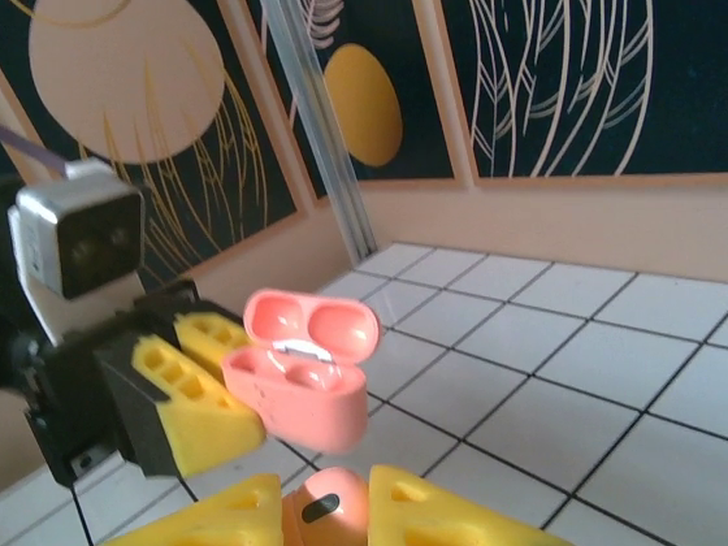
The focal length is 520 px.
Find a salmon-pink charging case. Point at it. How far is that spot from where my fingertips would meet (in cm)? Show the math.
Where the fingertips would meet: pixel (323, 501), depth: about 9.3 cm
Salmon-pink charging case: pixel (299, 377), depth: about 18.5 cm
Forward = object depth - fingertip depth = 18.5 - 9.3 = 9.2 cm
Right of the fingertips: about -0.6 cm
Down from the fingertips: about -1.1 cm
Distance = sqrt(forward^2 + right^2 + down^2) = sqrt(9.2^2 + (-0.6)^2 + (-1.1)^2) = 9.3 cm
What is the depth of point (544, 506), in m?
0.359
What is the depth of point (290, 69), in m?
0.803
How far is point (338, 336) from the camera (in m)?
0.189
